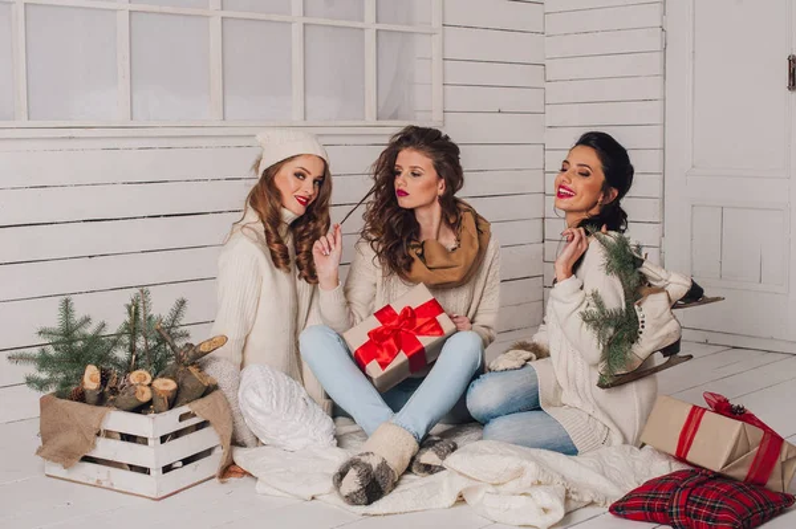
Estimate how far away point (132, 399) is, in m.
2.977
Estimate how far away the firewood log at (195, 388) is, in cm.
303.5
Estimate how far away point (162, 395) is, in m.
2.963
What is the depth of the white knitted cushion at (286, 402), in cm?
315.6
